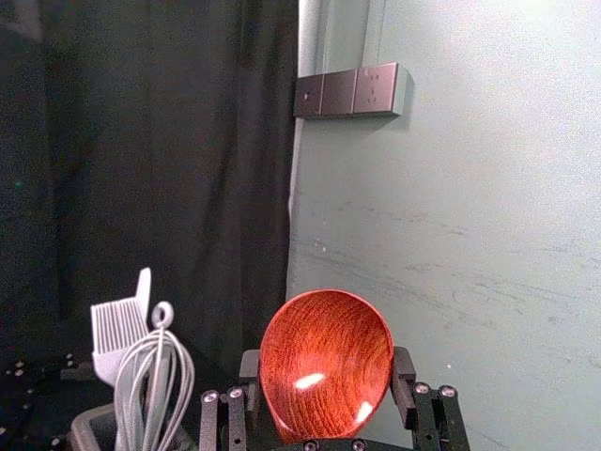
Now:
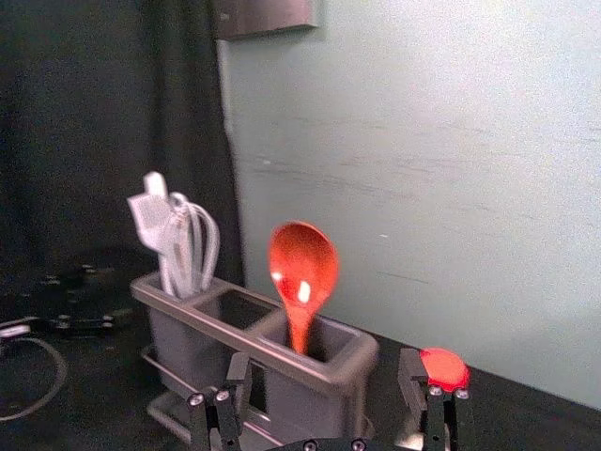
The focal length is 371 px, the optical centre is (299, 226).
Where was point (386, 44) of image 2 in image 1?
[480, 142]
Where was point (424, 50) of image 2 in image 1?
[530, 153]
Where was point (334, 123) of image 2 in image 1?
[406, 220]
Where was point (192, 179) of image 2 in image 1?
[241, 255]
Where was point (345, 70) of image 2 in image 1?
[426, 164]
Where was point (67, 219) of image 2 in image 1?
[104, 275]
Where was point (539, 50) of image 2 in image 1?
out of view
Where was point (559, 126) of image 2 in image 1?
out of view
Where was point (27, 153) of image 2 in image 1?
[82, 204]
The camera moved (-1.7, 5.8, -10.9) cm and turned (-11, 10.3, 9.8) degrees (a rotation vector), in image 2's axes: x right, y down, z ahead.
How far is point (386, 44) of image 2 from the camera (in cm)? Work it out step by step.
In image 1: (480, 142)
Lens distortion: small
With the camera's turn undone = (480, 142) rotated by (11, -10.3, -9.8) degrees = (390, 46)
Parallax in x = 390 - 386 = 4 px, too small to triangulate
Depth: about 70.8 cm
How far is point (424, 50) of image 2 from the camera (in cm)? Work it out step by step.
In image 1: (530, 153)
Lens distortion: small
With the camera's turn undone = (530, 153) rotated by (11, -10.3, -9.8) degrees = (437, 53)
Parallax in x = 437 - 424 = 13 px
Pixels from centre = 437 - 299 = 138 px
Depth = (focal length * move right - pixels from centre * move ahead) / parallax = (371 * (-1.7) - 138 * (-10.9)) / 13 = (-630.7 - (-1504.2)) / 13 = 873.5 / 13 = 67.2 cm
